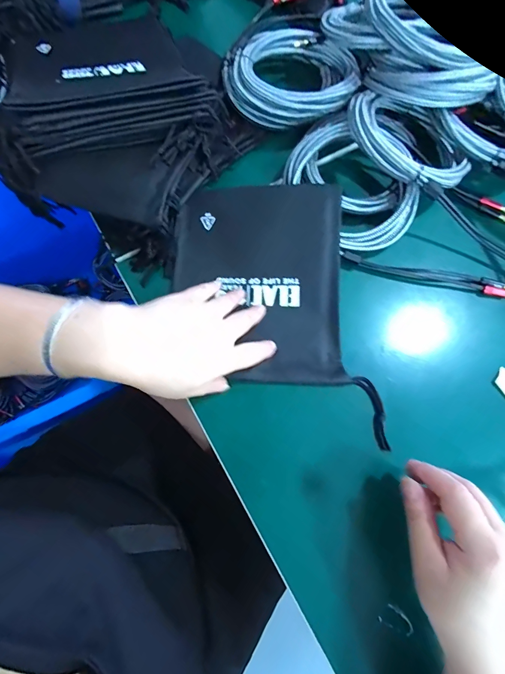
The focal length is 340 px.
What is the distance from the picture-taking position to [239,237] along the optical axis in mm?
382

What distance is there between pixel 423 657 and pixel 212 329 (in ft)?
1.01

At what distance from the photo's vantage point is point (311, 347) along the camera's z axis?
1.129 feet

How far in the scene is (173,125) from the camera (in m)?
0.36

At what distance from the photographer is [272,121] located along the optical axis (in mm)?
409

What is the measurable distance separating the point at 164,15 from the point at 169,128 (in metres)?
0.29

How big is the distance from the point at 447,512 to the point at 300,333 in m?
0.19

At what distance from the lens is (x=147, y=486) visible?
1.422ft

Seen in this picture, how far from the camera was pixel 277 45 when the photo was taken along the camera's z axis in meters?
0.42

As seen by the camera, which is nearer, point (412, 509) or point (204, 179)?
point (412, 509)

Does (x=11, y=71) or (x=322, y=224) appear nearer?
(x=322, y=224)

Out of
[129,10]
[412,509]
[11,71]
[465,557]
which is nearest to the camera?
[465,557]

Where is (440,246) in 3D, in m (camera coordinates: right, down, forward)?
(0.214, -0.103, 0.384)

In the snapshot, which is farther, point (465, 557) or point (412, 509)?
point (412, 509)

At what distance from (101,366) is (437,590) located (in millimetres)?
276

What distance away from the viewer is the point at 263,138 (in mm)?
415

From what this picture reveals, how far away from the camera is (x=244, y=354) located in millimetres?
299

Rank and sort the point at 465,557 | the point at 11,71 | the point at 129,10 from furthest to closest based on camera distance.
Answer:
the point at 129,10 → the point at 11,71 → the point at 465,557

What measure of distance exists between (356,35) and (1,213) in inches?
32.77

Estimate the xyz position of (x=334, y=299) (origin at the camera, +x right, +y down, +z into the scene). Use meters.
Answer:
(0.087, -0.039, 0.356)

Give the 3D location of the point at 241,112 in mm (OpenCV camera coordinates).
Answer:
(-13, -266, 399)

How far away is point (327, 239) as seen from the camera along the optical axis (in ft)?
1.19

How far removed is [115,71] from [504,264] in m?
0.49
